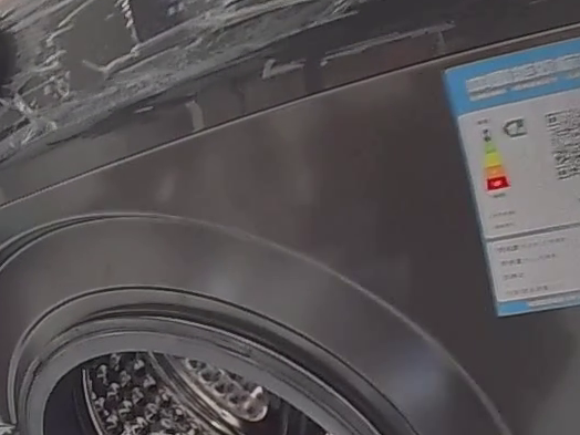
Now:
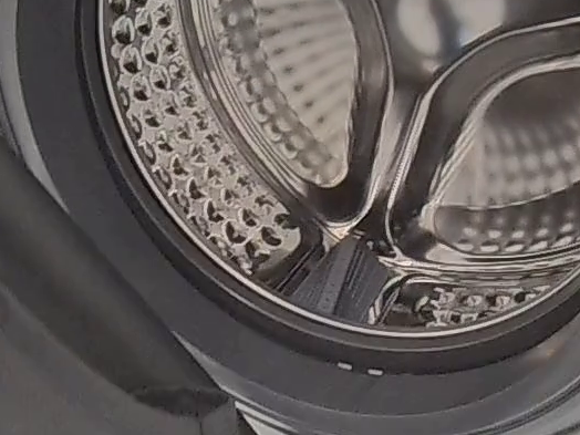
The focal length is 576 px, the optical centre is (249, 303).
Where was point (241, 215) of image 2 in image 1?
out of view
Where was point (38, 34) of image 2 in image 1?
[52, 422]
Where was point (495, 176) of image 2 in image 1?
hidden
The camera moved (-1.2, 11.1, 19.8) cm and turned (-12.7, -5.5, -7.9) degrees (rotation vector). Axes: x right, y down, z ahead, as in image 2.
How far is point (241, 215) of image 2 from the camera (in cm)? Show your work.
Match in image 1: out of view, so can't triangulate
Depth ≈ 56.1 cm
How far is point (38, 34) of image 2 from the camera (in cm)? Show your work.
Match in image 1: (52, 422)
Lens distortion: too large to triangulate
Depth ≈ 26.6 cm
